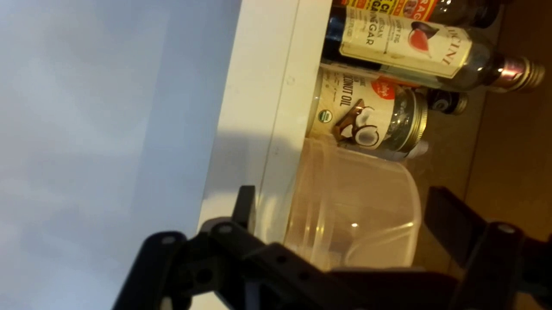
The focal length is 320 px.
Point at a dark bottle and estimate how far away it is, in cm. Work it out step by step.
Position in the image: (415, 53)
Edges: (429, 87), (440, 24)
Size in pixels = sqrt((440 - 429)^2 + (87 - 24)^2) = 64 px
Actual size: about 5.4 cm
Depth = focal length * actual size / size in pixels = 320 * 5.4 / 64 = 27.0 cm
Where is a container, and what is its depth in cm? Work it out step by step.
Position in the image: (355, 215)
Edges: (292, 198), (419, 225)
Size in pixels = sqrt((419 - 292)^2 + (225 - 198)^2) = 130 px
Actual size: about 7.7 cm
Depth = focal length * actual size / size in pixels = 320 * 7.7 / 130 = 19.0 cm
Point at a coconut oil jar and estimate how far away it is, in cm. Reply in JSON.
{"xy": [368, 112], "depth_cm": 31.8}
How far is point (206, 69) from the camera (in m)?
0.46
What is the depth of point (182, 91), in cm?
46.2
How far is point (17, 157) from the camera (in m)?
0.45
